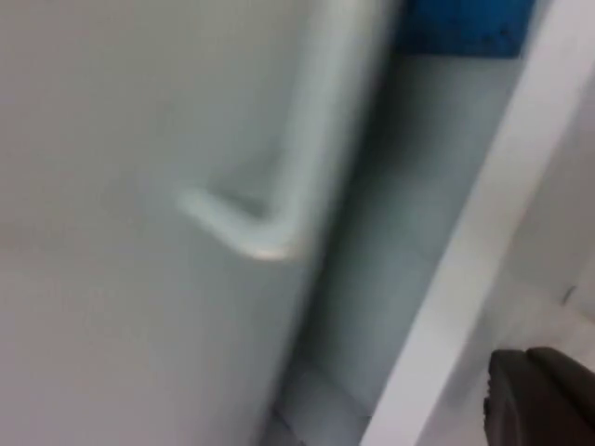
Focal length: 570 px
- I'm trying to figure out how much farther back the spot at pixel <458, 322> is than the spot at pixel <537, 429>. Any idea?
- approx. 2.2 cm
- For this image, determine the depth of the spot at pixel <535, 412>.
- approx. 9.1 cm
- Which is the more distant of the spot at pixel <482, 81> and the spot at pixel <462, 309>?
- the spot at pixel <482, 81>
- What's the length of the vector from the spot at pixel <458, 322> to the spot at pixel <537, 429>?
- approx. 2.6 cm
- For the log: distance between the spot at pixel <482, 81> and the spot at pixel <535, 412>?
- approx. 9.1 cm
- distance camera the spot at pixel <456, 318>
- approx. 10.8 cm
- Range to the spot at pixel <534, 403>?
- approx. 9.3 cm
